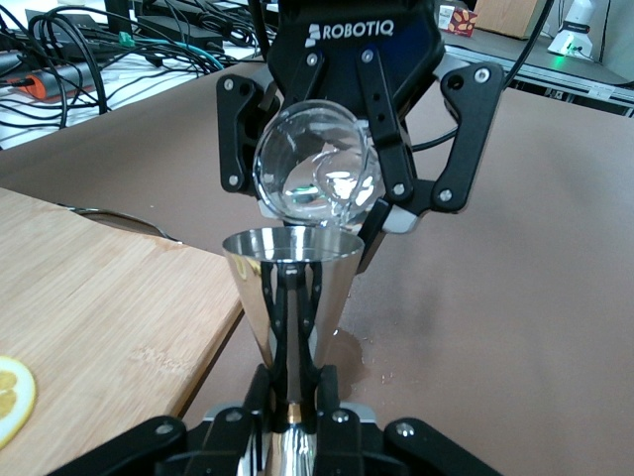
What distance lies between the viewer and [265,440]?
5.28 inches

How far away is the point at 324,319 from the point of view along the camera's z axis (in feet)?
0.40

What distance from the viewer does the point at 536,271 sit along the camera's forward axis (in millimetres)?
364

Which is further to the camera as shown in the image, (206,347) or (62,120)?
(62,120)

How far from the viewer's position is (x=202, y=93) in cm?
60.8

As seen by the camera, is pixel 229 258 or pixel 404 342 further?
pixel 404 342

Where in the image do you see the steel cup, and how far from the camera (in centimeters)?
(292, 282), 11.2 centimeters

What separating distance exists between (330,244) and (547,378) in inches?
8.43

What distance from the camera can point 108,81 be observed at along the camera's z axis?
1.876ft

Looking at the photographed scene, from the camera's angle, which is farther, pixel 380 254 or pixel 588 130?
pixel 588 130

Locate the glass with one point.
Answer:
[317, 177]

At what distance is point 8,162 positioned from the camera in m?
0.36

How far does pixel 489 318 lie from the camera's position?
0.30 m

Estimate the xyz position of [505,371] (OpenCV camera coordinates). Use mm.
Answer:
(127, 88, 261)

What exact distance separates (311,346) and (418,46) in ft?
0.46

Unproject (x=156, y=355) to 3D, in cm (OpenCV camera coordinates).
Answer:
(-8.9, 6.1, 20.7)

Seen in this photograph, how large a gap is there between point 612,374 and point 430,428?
0.810ft

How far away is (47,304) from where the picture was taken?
22.0cm

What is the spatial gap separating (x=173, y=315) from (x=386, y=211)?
0.466 feet
